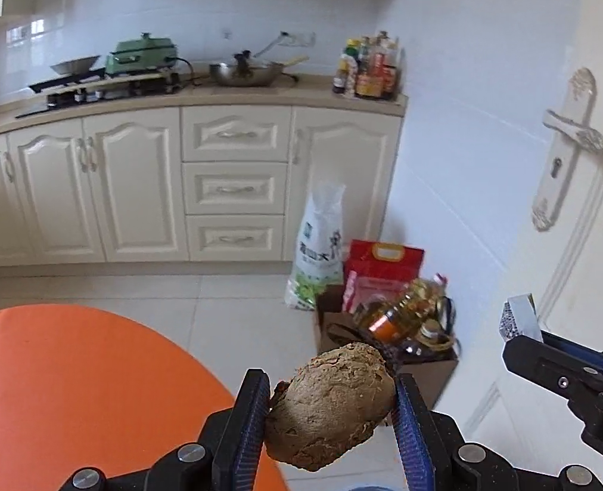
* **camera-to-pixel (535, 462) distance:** 43 cm
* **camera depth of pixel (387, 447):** 106 cm
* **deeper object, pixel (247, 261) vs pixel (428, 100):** pixel (247, 261)
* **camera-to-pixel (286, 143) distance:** 148 cm
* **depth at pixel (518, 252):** 58 cm
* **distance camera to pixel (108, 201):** 153 cm
